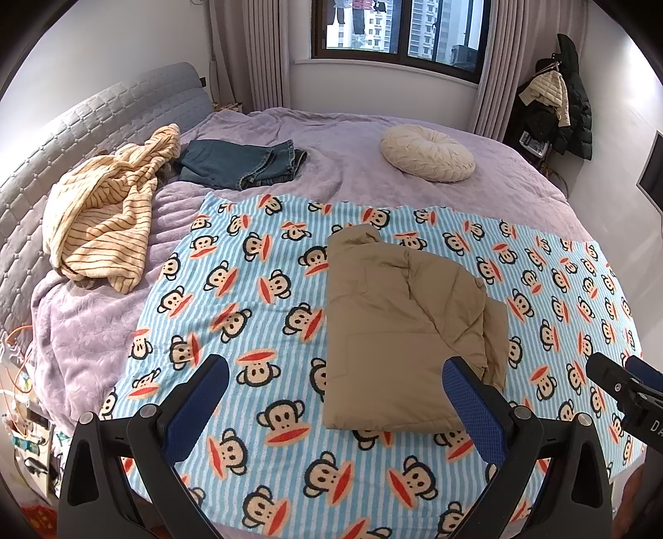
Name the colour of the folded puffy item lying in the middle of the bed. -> Brownish tan
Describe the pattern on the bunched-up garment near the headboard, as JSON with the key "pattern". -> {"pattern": "striped"}
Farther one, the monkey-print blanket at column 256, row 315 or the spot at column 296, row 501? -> the monkey-print blanket at column 256, row 315
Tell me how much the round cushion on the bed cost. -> I can't tell the cushion's price from the photo.
